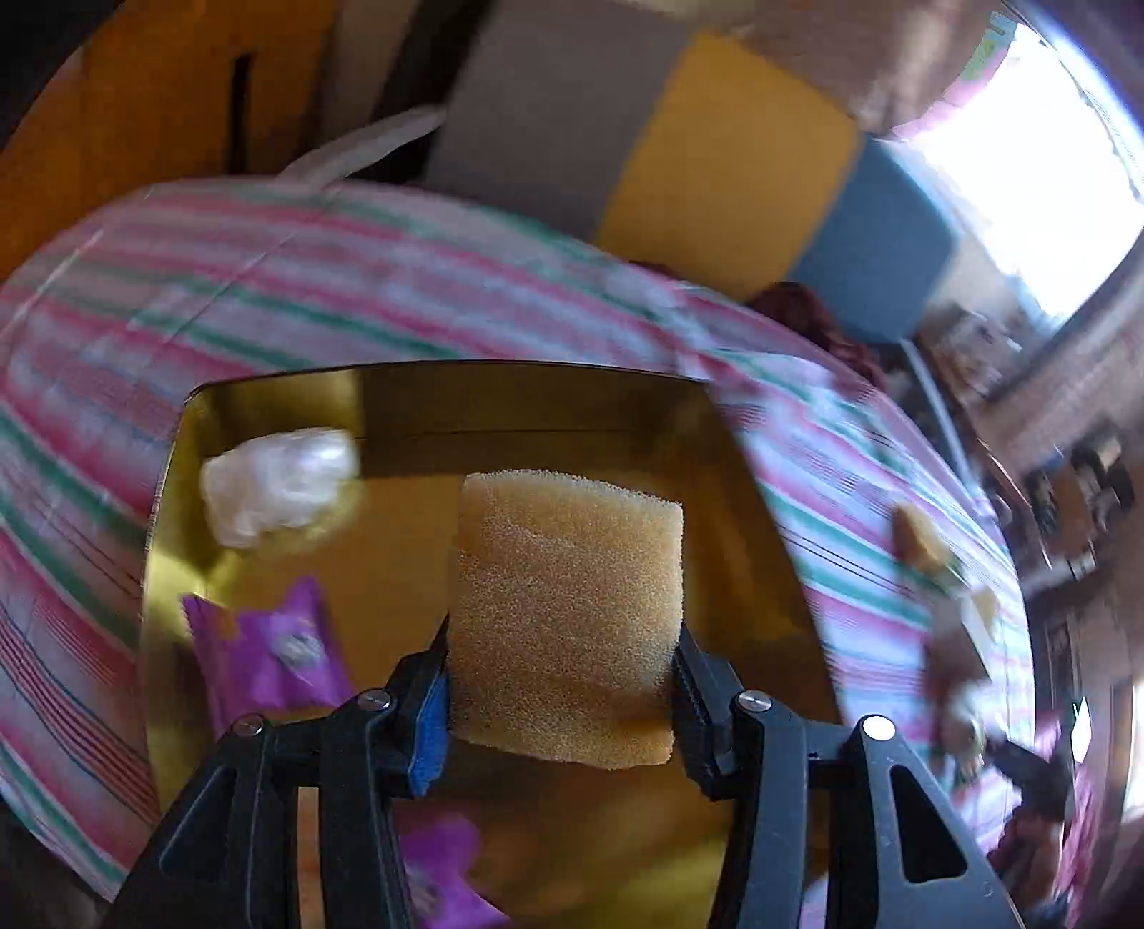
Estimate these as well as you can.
If a crop box centered on the sponge were slid until it was centered on the purple packet located at column 267, row 654, would it slide left or right? -> left
To spot the purple packet located at column 267, row 654 near the end of an edge-to-edge sweep of the photo, should the sweep begin at the left or right edge? -> right
